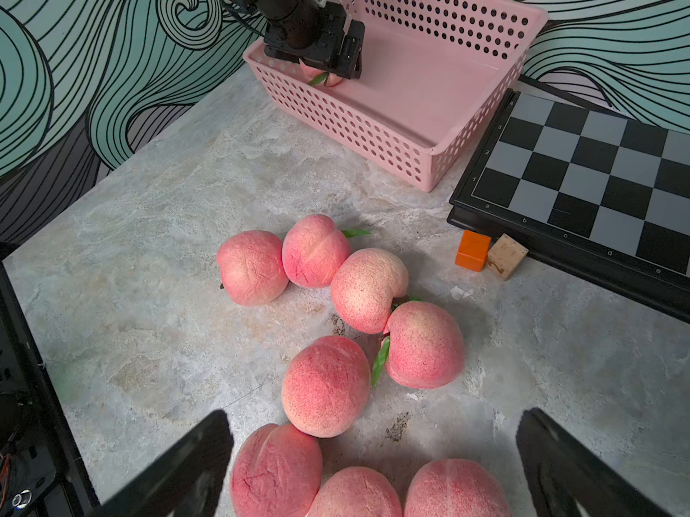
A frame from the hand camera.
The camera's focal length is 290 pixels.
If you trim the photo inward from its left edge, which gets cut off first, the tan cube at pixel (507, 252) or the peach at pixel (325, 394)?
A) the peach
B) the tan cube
A) the peach
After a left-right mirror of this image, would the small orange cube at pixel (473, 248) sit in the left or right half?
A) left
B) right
A) left
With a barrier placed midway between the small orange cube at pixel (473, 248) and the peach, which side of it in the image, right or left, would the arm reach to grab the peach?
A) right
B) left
B) left
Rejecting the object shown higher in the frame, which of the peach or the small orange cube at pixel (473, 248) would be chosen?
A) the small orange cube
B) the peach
B) the peach
